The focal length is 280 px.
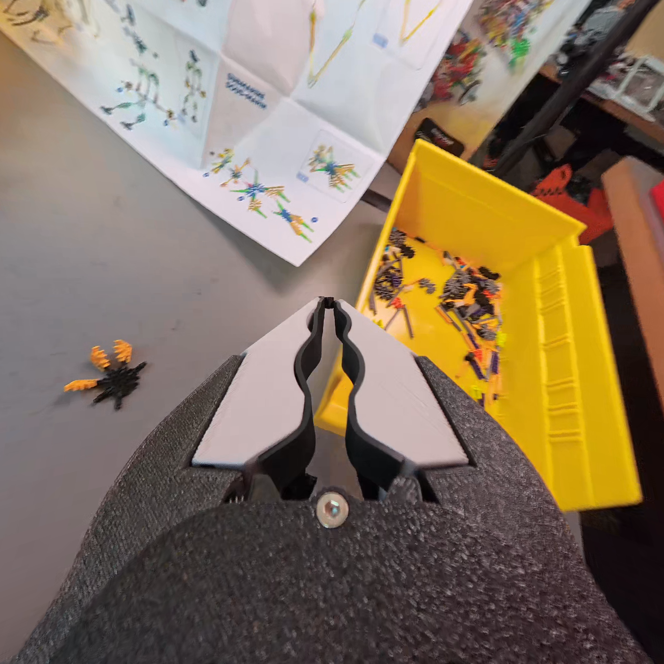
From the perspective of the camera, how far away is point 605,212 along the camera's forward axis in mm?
1572

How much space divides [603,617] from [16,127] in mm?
508

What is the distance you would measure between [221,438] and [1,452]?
22.5 cm

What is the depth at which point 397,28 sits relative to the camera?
9.47 inches

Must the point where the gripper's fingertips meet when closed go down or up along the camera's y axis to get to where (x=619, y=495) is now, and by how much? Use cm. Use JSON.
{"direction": "down", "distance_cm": 12.2}

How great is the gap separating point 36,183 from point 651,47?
199.3 centimetres

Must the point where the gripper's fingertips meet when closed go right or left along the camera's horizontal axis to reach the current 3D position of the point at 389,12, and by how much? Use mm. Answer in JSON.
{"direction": "right", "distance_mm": 49}

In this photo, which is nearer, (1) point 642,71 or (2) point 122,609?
(2) point 122,609

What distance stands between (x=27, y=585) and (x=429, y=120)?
1.851 ft

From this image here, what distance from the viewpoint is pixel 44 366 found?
207mm

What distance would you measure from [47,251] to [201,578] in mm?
321

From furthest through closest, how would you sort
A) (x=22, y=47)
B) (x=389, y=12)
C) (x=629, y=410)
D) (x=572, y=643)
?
1. (x=22, y=47)
2. (x=629, y=410)
3. (x=389, y=12)
4. (x=572, y=643)

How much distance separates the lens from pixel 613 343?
0.35 metres

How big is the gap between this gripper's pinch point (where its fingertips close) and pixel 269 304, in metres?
0.14

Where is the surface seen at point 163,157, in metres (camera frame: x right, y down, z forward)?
(-0.194, -0.201, 0.320)

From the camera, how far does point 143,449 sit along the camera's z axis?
6.7 centimetres

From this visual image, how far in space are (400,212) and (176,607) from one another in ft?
1.26

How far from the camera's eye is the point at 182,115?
0.32m

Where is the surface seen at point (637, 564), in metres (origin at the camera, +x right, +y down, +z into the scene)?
(0.270, 0.205, 0.246)

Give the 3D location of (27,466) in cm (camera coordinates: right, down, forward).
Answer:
(-19.9, 8.7, 18.2)

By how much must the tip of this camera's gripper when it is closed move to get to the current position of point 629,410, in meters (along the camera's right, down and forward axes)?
(0.332, 0.102, 0.158)

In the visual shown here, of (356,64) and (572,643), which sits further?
(356,64)

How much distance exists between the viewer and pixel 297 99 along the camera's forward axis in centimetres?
28.2

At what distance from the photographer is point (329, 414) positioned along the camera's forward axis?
0.647ft

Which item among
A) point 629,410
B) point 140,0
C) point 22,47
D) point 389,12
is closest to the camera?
point 389,12

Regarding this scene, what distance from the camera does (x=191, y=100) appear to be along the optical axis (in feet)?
0.99

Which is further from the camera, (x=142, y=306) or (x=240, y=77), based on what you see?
(x=240, y=77)
